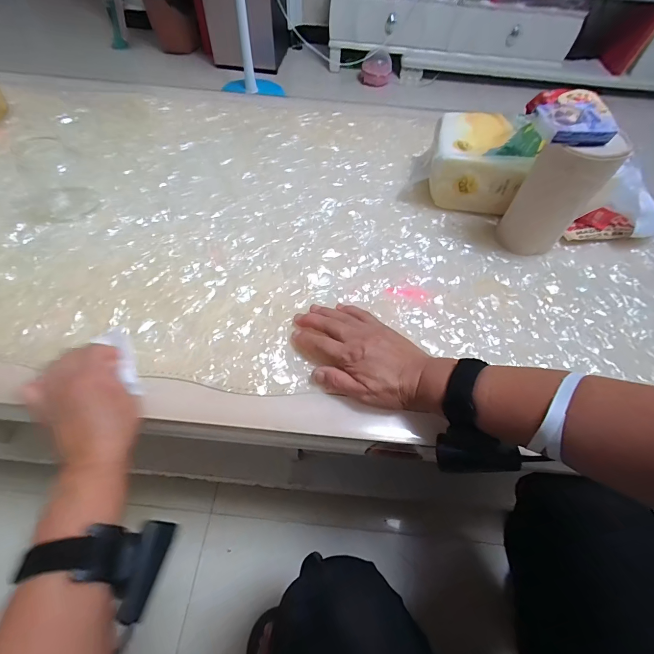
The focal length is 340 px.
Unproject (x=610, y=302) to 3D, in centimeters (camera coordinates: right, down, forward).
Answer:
(38.2, -3.3, 46.5)

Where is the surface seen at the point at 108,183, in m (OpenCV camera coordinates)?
(-0.347, -0.228, 0.547)

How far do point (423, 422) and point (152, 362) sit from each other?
300 mm

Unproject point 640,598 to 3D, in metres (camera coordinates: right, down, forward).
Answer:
(0.349, 0.303, 0.384)

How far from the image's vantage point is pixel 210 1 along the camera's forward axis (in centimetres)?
171.1

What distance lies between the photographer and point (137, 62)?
202.8 centimetres

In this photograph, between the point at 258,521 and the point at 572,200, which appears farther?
the point at 258,521

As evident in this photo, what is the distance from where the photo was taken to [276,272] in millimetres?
466

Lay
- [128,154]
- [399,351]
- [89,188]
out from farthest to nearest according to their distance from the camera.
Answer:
[128,154]
[89,188]
[399,351]

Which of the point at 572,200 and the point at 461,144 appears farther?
the point at 461,144

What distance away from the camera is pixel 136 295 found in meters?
0.435

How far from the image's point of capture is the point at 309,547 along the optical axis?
71.4cm

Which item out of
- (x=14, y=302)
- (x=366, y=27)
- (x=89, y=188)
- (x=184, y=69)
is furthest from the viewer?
(x=184, y=69)

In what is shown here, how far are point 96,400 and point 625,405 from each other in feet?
1.349

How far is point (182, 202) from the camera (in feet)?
1.750

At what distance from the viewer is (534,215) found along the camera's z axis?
45.7 centimetres

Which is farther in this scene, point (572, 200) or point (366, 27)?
point (366, 27)

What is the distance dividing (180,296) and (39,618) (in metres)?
0.313

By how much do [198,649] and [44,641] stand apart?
0.545 meters

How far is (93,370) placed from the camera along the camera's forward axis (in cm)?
32.3

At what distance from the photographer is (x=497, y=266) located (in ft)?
1.595

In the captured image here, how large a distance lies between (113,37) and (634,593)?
306.0cm

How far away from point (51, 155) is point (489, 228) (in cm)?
62.8
